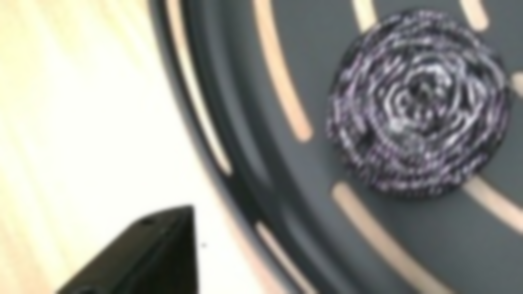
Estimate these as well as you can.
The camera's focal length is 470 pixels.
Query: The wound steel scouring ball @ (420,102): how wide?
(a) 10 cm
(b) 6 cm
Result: b
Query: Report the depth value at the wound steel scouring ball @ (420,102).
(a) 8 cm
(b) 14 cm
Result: b
